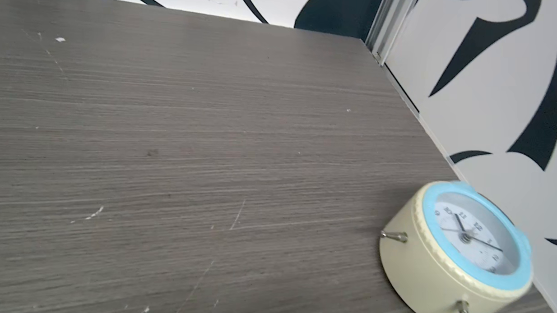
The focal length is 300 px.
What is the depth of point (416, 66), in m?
0.477
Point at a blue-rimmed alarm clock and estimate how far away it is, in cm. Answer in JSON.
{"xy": [455, 254], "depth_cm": 18.0}
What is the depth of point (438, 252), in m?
0.180
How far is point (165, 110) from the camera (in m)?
0.280
